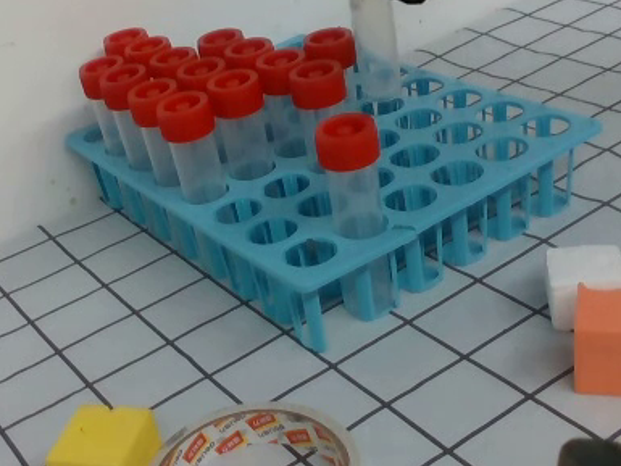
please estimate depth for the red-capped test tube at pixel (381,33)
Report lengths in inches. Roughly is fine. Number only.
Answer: 23
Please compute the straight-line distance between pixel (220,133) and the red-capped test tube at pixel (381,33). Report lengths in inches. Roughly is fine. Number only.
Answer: 4
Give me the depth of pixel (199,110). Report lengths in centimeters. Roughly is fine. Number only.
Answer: 51
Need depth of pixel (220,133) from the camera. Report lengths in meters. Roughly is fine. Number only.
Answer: 0.54
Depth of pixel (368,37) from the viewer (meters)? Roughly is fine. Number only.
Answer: 0.57
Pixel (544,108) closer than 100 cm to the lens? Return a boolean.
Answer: true
